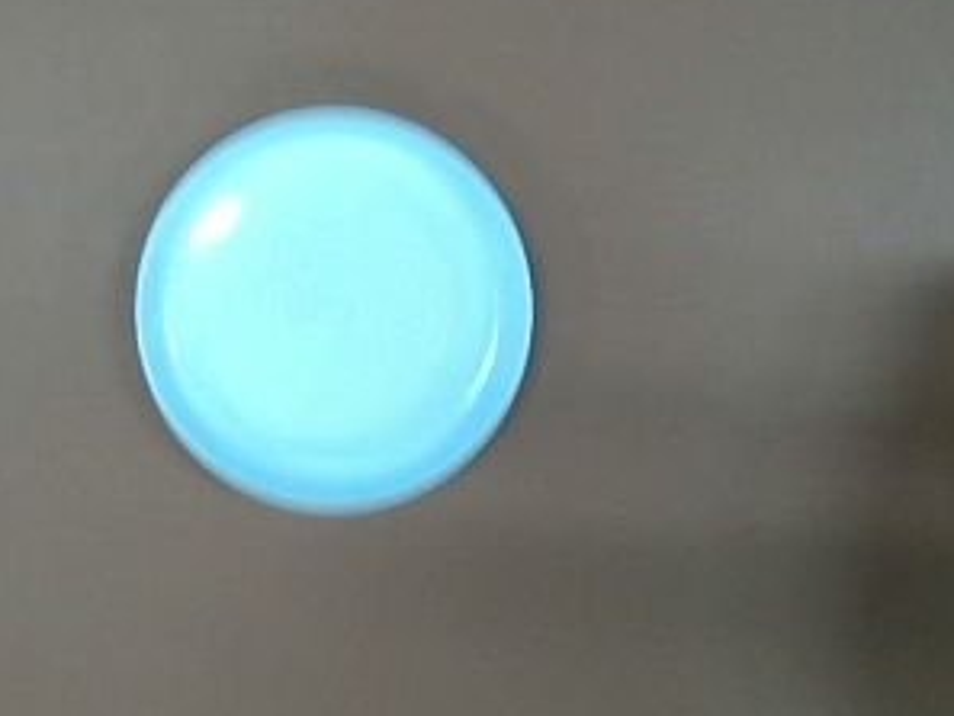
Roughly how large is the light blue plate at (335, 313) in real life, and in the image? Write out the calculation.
Physical size ≈ 19.1 cm
Opposite edges: (335, 107), (335, 512)
Size in the image = 512 − 107 = 405 px
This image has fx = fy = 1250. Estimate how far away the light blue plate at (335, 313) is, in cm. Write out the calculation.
Depth = focal length × physical size ÷ size in the image = 1250 × 19.1 ÷ 405 = 59.0 cm
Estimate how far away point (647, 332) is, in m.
0.607
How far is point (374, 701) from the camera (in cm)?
61.2
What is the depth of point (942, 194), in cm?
60.7
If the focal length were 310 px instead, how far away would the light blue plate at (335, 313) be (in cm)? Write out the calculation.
Depth = focal length × physical size ÷ size in the image = 310 × 19.1 ÷ 405 = 14.6 cm
